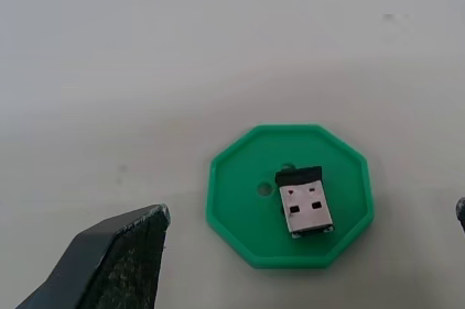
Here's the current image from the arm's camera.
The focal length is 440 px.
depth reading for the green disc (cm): 12
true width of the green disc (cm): 5
